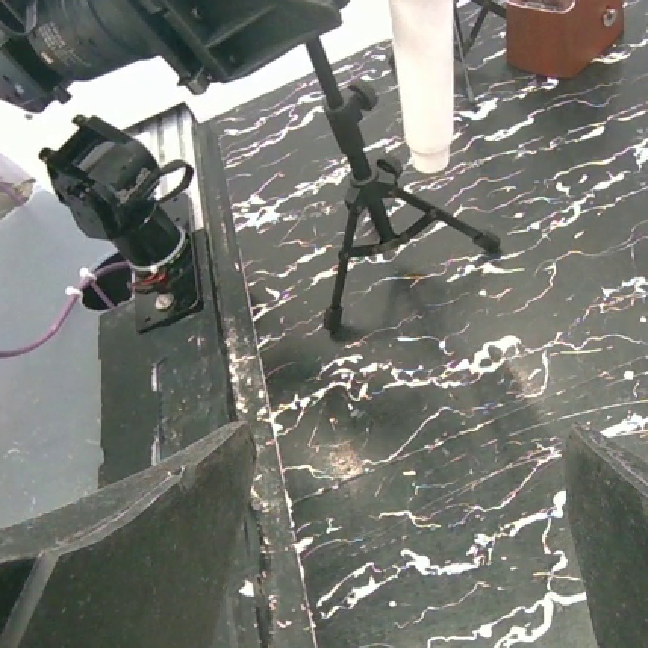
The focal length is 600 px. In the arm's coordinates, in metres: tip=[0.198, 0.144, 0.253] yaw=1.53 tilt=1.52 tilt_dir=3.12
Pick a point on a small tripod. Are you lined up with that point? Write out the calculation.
Small tripod: at (374, 182)
Going straight down, the gripper lands at: (516, 642)
Offset right in the picture ≈ -0.063 m
Offset up in the picture ≈ 0.298 m
Picture right, in the arm's axes = (cos(yaw), sin(yaw)) = (cos(1.53), sin(1.53)) = (0.041, 0.999)
Picture up, in the arm's axes = (-sin(yaw), cos(yaw)) = (-0.999, 0.041)
Move = offset right × picture right + offset up × picture up = -0.063 × (0.041, 0.999) + 0.298 × (-0.999, 0.041) = (-0.300, -0.051) m
New position = tip + move = (0.198, 0.144) + (-0.300, -0.051) = (-0.102, 0.093) m
Distance to move = √((-0.300)² + (-0.051)²) = 0.304 m
Lined up (within 0.02 m)? 0.304 ≥ 0.02, so no
